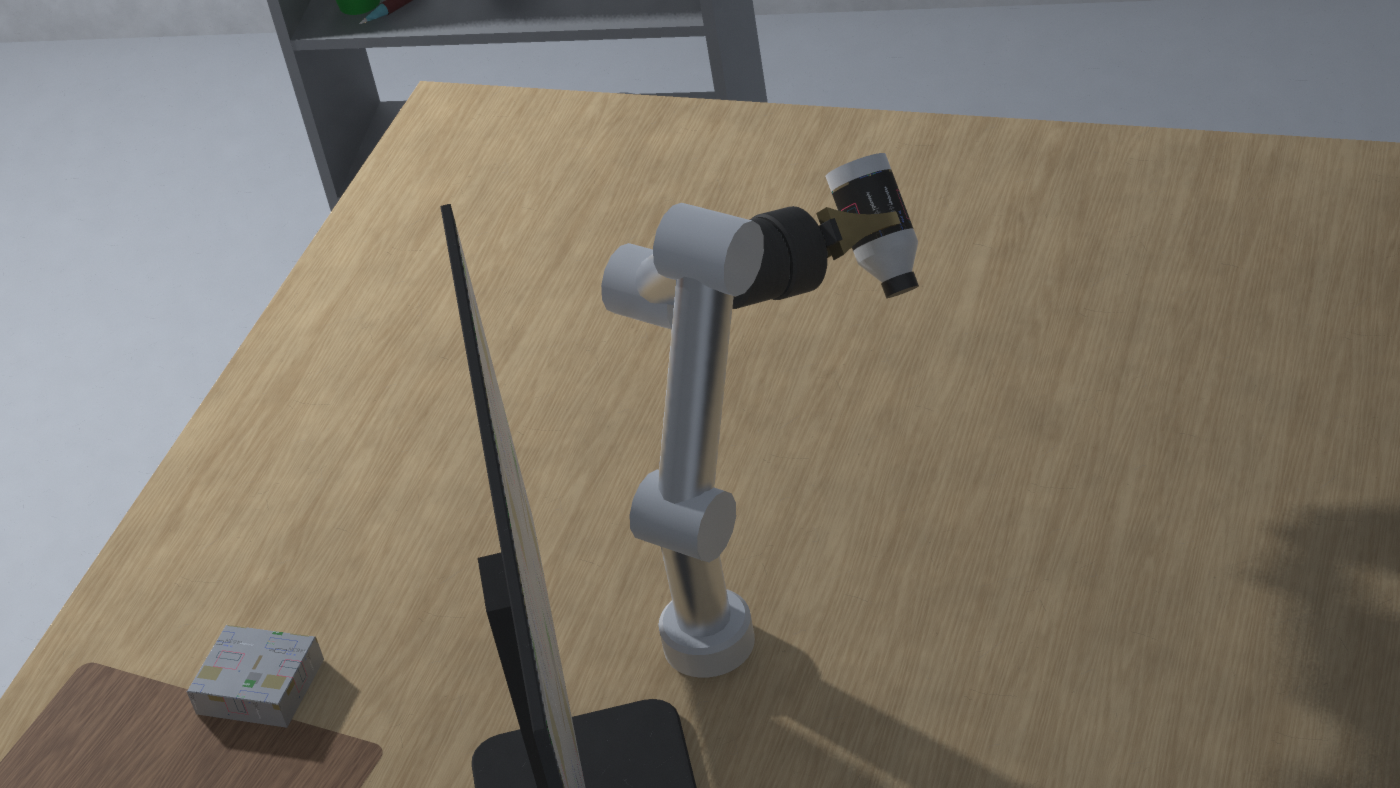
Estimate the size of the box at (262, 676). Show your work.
Actual size ≈ 9.3 cm
Opposite edges: (201, 667), (310, 683)
Size in the image = sqrt((310 - 201)^2 + (683 - 667)^2) = 110 px
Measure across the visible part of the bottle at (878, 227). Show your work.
Actual size ≈ 12.0 cm
Opposite edges: (854, 161), (903, 293)
Size in the image = sqrt((903 - 854)^2 + (293 - 161)^2) = 141 px
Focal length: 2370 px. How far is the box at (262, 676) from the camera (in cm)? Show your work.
Distance = focal length * actual size / size in the image = 2370 * 9.3 / 110 = 200.4 cm
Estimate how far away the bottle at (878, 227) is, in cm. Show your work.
Distance = focal length * actual size / size in the image = 2370 * 12.0 / 141 = 201.7 cm
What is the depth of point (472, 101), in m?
2.63
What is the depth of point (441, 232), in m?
2.45
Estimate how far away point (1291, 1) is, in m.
4.09
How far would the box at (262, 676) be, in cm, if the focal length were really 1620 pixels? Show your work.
Distance = focal length * actual size / size in the image = 1620 * 9.3 / 110 = 137.0 cm
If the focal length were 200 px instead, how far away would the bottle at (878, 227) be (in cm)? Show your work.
Distance = focal length * actual size / size in the image = 200 * 12.0 / 141 = 17.0 cm
